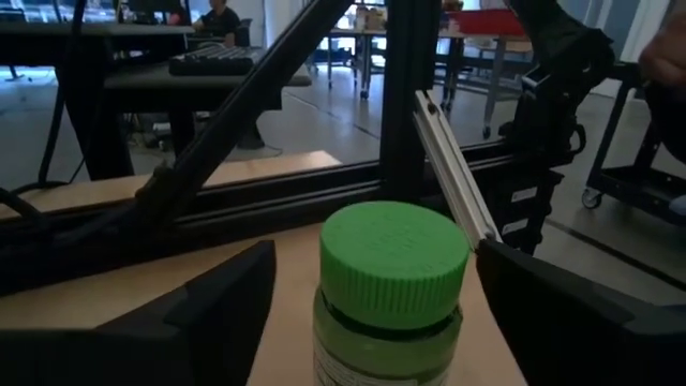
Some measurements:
I need the actual distance from the spot at (x=340, y=354) to the green cap at pixel (x=393, y=267), not the on-screen one.
Answer: They're about 3.1 centimetres apart.
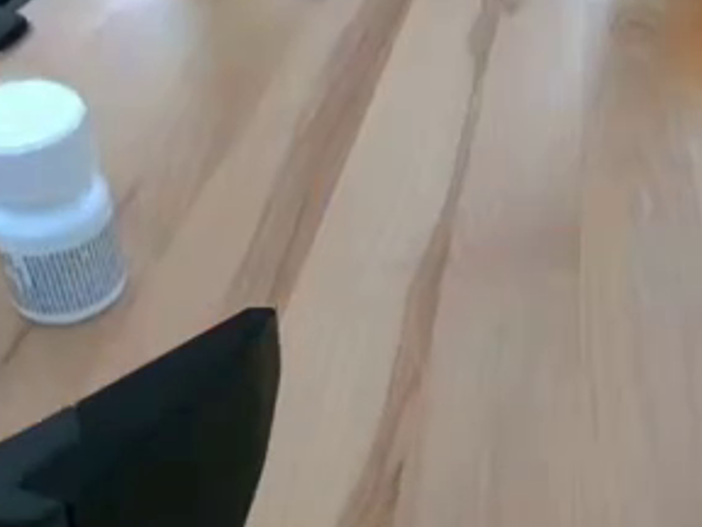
I need the actual distance from the spot at (x=634, y=96) to the spot at (x=422, y=103), not the on-screen one.
Answer: They're about 10.1 centimetres apart.
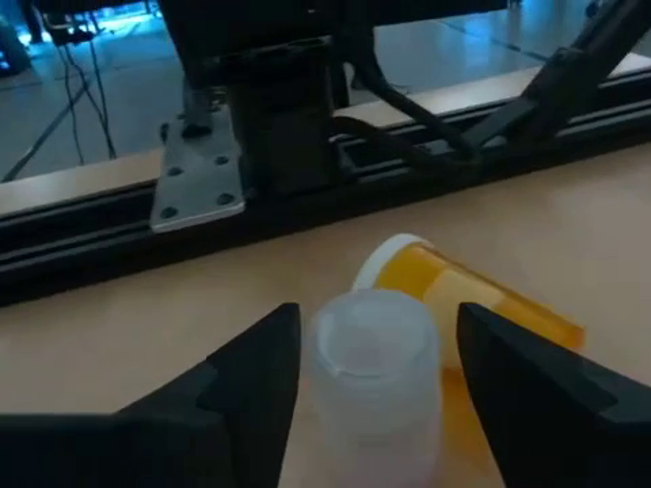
I need the actual distance from the spot at (x=261, y=138) to the spot at (x=198, y=456), not the on-screen one.
Answer: They're about 19.7 centimetres apart.
